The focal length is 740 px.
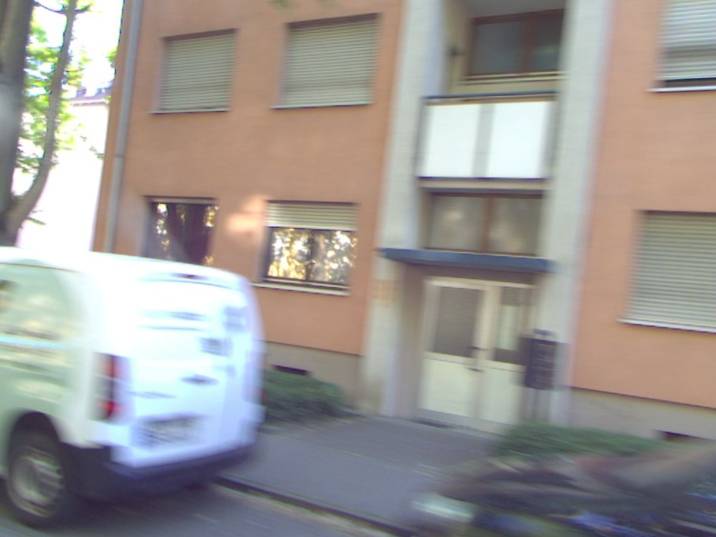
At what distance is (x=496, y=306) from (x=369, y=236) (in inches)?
86.2

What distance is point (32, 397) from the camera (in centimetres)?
464

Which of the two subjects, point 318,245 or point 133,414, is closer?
point 133,414

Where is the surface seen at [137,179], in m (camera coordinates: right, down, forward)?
(-4.20, -1.62, 13.86)

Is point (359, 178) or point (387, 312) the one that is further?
point (359, 178)

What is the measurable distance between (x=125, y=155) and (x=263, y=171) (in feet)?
10.9

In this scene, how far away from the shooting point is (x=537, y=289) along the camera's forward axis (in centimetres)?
1026

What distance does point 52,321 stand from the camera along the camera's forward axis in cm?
475

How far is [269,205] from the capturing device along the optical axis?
12584 millimetres

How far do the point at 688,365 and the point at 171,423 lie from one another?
271 inches

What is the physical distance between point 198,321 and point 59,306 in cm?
95

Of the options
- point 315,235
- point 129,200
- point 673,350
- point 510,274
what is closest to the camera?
point 673,350

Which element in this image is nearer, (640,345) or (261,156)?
(640,345)

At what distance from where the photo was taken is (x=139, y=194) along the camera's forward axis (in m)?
13.8

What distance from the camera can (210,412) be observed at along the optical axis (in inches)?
206

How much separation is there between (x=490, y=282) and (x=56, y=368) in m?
7.36

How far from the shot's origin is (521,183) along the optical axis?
10537 millimetres

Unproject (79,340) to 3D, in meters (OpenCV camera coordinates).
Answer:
(-1.80, 0.45, 4.61)

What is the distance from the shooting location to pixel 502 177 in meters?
10.4

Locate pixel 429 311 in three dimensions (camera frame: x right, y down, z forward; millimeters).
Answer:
(1068, 629, 11209)

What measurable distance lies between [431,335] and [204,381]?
21.4ft

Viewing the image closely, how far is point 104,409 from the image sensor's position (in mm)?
4321

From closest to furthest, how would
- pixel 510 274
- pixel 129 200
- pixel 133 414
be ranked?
pixel 133 414 → pixel 510 274 → pixel 129 200
